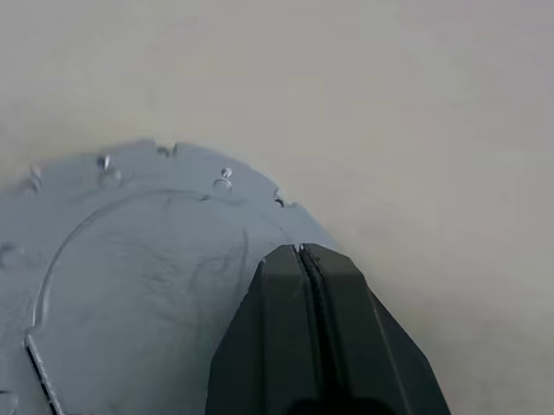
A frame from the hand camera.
- spatial distance point x=292, y=284 to the lid near x=86, y=312: 4.0 cm
- range to the lid near x=86, y=312: 8.5 cm
- d_depth(point x=113, y=278, point x=308, y=347): 2.7 cm
- direct distance point x=243, y=260–point x=342, y=294: 3.9 cm
- point x=342, y=294 camera distance: 7.0 cm
- point x=243, y=260 camera distance: 10.5 cm
- viewer distance to point x=232, y=209: 10.9 cm
- shallower of point x=292, y=284 and point x=253, y=201: Point x=292, y=284
